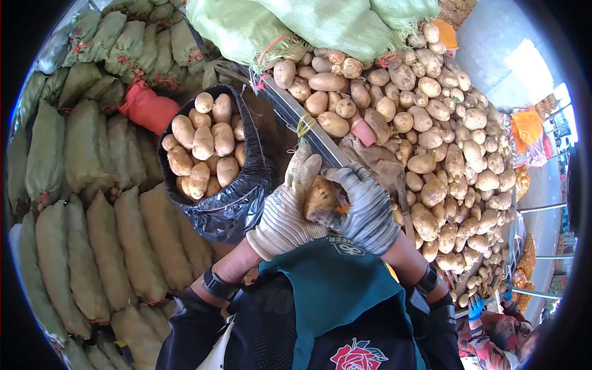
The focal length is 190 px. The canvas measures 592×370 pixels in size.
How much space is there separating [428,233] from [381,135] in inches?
11.28

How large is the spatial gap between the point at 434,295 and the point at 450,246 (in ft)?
0.984

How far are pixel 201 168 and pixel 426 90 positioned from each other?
72.1 cm

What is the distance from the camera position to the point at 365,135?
1.450 ft

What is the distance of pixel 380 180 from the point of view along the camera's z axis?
0.467 m

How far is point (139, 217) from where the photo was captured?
2.859ft

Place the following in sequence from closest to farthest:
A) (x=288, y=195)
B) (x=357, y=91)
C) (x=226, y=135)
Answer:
(x=288, y=195)
(x=357, y=91)
(x=226, y=135)

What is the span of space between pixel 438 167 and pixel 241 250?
585 mm

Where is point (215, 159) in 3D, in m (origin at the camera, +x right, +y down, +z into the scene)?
(-0.262, -0.104, 0.594)

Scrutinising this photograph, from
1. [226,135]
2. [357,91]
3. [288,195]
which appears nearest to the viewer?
[288,195]

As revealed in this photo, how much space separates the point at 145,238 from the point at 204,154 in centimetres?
78.5

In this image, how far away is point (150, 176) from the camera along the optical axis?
112.4cm

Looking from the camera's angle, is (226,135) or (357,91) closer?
(357,91)

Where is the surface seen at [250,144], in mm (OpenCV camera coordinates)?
(-135, -145, 581)

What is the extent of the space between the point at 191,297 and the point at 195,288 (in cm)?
2.1

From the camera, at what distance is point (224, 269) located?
0.268m

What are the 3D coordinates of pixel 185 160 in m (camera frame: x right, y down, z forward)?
(-0.355, -0.096, 0.545)

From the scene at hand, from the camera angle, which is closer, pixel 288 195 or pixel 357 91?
pixel 288 195

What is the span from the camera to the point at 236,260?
267 millimetres

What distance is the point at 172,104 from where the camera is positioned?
43.46 inches

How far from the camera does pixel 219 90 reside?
1.922 feet

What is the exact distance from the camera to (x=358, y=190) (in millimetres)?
235
